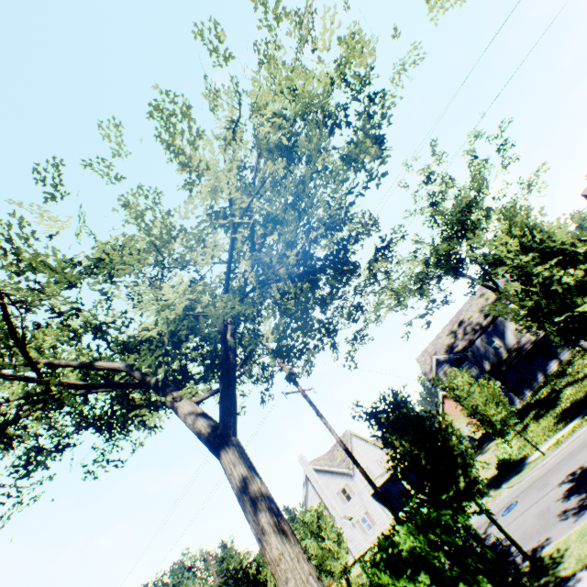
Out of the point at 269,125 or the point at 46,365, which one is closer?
the point at 269,125

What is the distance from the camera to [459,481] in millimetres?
9398

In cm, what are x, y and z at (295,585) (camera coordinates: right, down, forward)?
(3, 332, 334)

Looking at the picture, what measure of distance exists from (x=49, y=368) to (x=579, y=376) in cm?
3134

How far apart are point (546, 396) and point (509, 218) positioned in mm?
23267

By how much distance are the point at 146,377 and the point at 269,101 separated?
6.38 m

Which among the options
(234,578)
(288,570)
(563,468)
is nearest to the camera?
(288,570)

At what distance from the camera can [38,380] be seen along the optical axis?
565cm

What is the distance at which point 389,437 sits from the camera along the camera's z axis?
10.7m

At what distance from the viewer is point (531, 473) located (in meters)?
15.8

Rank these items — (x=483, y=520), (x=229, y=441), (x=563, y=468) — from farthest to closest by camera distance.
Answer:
(x=483, y=520)
(x=563, y=468)
(x=229, y=441)

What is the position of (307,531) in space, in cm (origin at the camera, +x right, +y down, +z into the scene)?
(116, 1942, 2395)

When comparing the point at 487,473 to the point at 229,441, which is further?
the point at 487,473

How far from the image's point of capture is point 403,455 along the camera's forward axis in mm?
10242

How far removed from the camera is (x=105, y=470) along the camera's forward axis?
6375 mm

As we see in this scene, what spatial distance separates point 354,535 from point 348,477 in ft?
19.4

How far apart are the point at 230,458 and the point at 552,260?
9626mm

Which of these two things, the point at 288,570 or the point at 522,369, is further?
the point at 522,369

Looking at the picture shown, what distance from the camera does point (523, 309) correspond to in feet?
28.6

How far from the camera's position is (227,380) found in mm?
5227

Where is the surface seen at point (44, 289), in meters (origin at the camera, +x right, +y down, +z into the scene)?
(-4.64, -0.08, 5.47)

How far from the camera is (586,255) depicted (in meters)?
7.74

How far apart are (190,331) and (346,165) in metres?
5.95
